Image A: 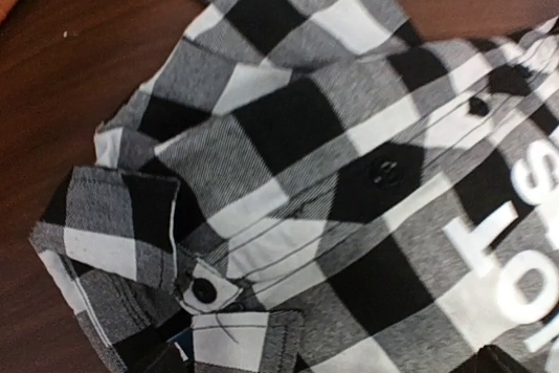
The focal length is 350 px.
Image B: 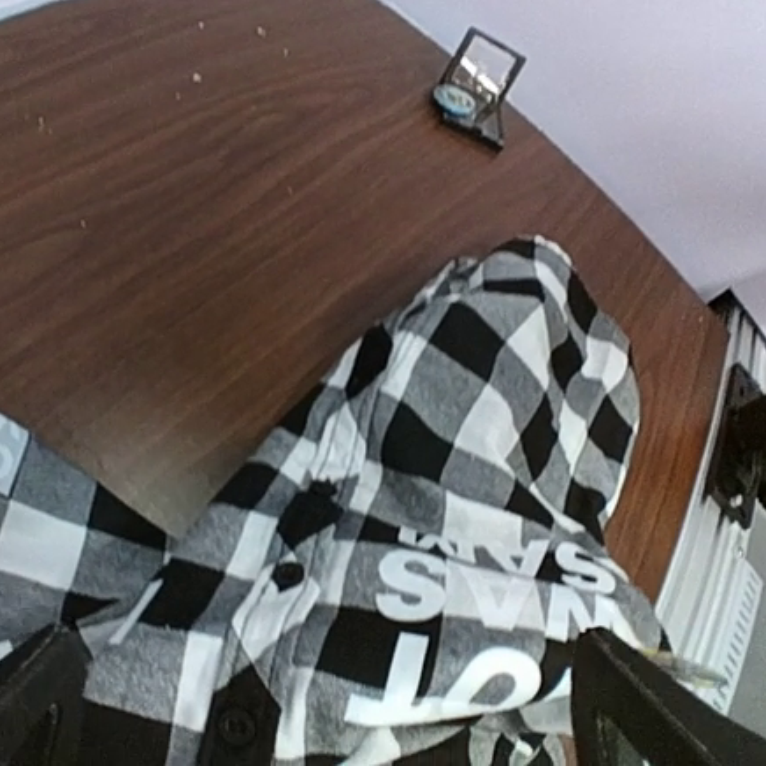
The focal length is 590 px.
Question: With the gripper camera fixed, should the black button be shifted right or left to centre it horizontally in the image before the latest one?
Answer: left

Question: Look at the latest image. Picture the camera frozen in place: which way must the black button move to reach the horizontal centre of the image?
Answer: right

